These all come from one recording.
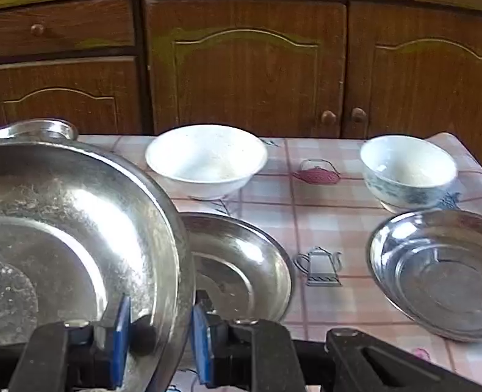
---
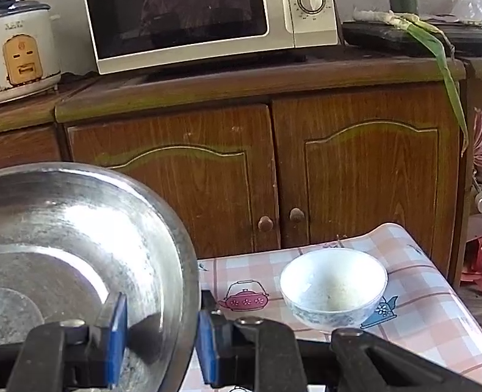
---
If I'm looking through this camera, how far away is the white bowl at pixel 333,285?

approx. 22.5 in

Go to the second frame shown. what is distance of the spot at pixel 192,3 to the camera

approx. 30.7 in

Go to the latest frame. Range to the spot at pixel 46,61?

approx. 37.3 in

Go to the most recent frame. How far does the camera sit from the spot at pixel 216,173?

approx. 32.2 in

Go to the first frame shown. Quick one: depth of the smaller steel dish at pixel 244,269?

approx. 17.9 in

